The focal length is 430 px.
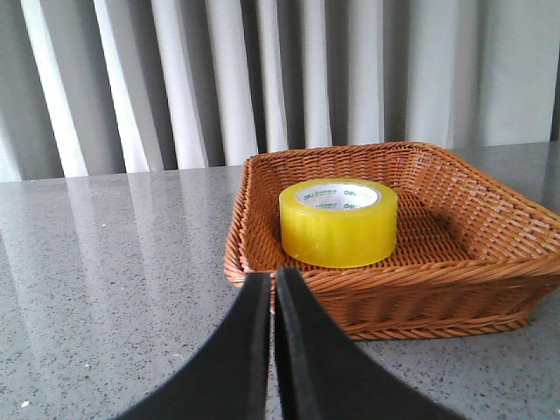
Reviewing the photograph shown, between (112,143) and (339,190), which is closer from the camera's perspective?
(339,190)

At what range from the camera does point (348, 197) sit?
427 mm

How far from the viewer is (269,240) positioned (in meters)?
0.405

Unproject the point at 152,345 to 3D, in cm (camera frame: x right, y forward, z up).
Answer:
(-9.4, 32.1, -11.3)

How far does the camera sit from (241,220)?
352 mm

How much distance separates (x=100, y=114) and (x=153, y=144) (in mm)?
105

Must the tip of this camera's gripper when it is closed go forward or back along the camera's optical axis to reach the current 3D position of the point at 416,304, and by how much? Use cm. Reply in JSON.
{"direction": "forward", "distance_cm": 16.4}

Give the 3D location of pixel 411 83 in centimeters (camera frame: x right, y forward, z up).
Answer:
(22.8, 75.4, 18.9)

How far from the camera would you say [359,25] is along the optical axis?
70.1 cm

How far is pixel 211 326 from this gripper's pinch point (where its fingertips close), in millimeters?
237

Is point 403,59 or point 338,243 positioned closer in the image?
point 338,243

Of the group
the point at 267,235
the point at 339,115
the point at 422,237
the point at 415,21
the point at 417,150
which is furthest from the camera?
the point at 339,115

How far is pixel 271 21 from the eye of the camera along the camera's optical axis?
70.3cm

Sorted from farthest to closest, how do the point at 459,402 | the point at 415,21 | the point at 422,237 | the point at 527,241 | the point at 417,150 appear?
the point at 415,21 > the point at 417,150 > the point at 422,237 > the point at 527,241 > the point at 459,402

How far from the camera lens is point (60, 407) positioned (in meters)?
0.272

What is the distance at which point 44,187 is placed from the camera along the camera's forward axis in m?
0.712

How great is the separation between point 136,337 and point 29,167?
57.9 cm

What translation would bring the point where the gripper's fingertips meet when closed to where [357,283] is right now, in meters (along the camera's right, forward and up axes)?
(0.047, 0.143, -0.022)

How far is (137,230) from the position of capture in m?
0.521

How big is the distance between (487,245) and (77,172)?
664 mm

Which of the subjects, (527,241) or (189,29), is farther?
(189,29)

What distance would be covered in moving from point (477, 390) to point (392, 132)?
0.587 m

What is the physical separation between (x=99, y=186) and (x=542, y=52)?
751mm

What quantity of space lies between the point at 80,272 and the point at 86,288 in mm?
35

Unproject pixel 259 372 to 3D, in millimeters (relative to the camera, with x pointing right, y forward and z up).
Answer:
(-3, 69, -28)

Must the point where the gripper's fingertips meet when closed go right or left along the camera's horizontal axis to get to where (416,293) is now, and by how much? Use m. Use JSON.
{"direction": "right", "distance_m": 0.085}

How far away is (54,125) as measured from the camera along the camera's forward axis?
2.412ft
